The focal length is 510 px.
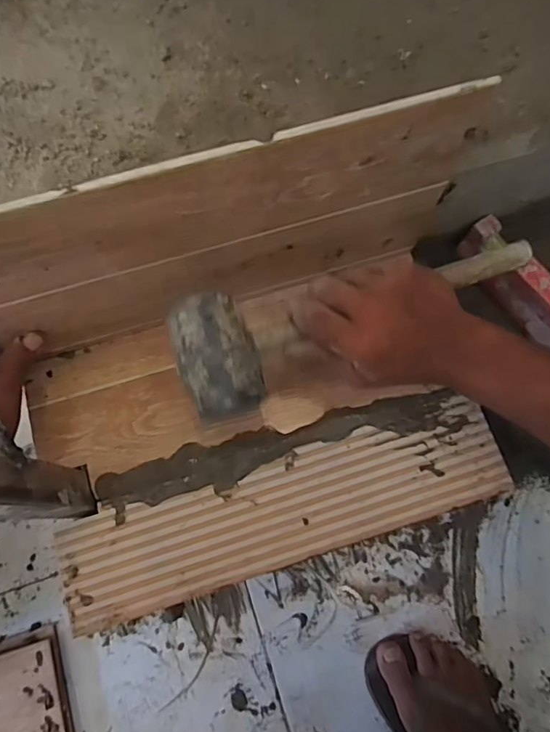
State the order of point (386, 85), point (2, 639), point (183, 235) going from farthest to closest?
point (2, 639) > point (386, 85) > point (183, 235)

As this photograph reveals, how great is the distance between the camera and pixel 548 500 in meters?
0.675

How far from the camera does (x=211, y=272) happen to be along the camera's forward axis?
0.427 metres

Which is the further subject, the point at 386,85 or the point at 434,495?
the point at 434,495

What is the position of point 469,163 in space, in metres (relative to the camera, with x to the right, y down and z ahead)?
(0.161, -0.168, 0.426)

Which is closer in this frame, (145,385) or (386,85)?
(386,85)

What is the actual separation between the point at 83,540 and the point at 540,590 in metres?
0.548

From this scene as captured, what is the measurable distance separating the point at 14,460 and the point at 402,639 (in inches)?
19.54

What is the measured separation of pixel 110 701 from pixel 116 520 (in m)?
0.308

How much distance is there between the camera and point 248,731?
0.598 meters

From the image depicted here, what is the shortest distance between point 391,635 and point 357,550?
100mm

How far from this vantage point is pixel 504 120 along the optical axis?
1.317 feet

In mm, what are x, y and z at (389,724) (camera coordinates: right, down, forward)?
(130, 410, 594)

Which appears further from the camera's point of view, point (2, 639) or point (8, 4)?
point (2, 639)

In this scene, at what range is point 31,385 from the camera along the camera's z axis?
0.481 meters

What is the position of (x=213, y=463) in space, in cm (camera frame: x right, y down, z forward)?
(-5.5, 8.7, 46.0)

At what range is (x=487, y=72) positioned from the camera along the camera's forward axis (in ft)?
1.356

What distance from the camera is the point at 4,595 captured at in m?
0.633

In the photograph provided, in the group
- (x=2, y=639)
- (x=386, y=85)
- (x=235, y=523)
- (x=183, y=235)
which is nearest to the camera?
(x=183, y=235)

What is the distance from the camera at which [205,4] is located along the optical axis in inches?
16.64

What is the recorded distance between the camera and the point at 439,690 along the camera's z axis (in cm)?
57.3

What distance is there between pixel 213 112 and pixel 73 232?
14.9 cm

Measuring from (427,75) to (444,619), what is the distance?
591mm
